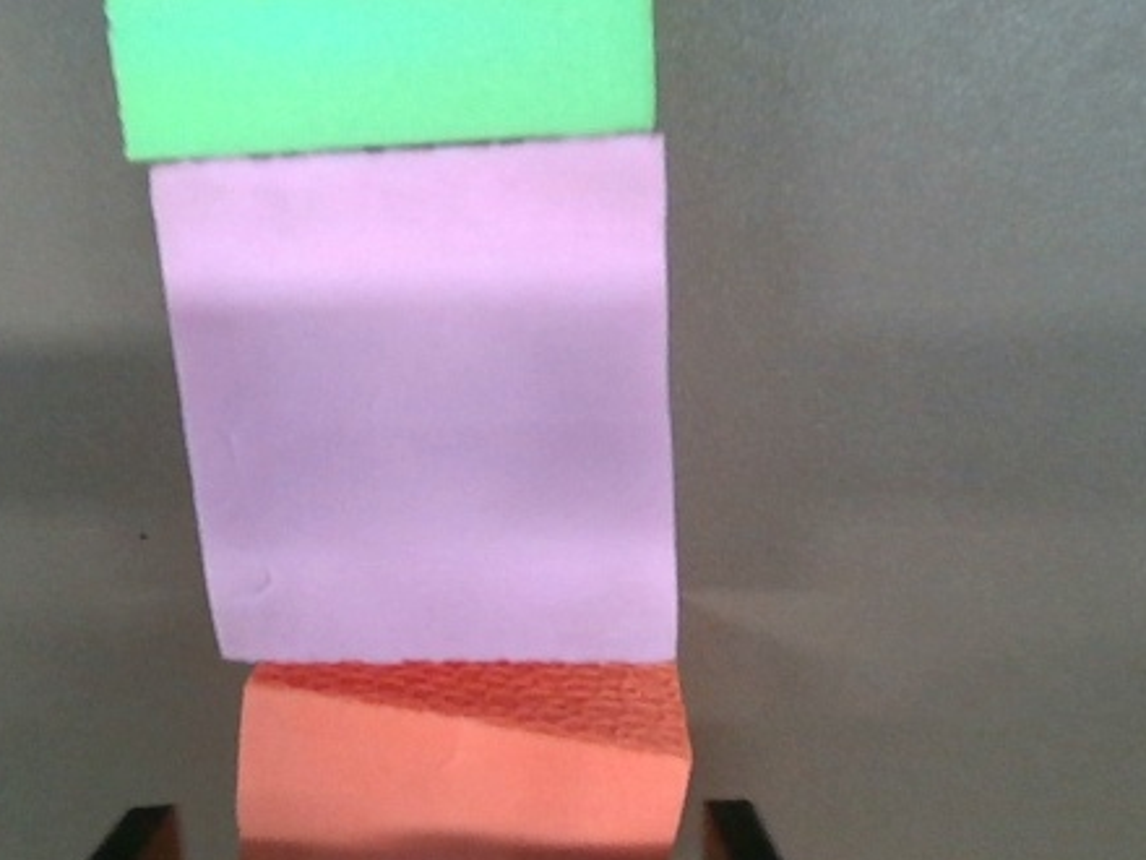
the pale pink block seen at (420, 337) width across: 5.9 cm
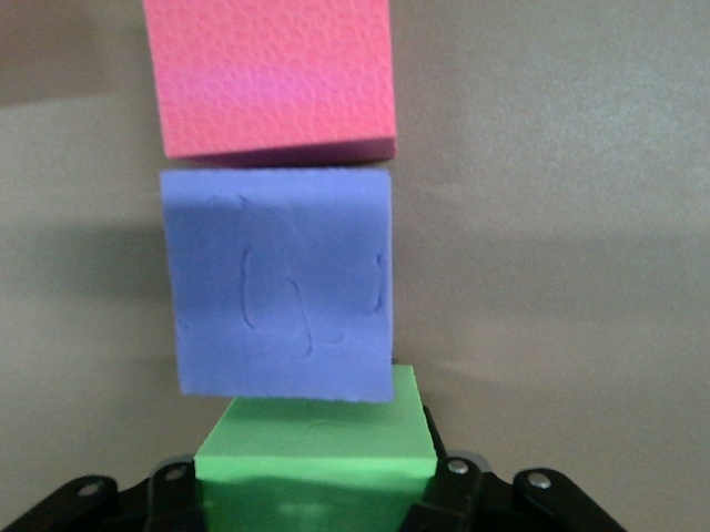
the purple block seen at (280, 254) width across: 5.6 cm
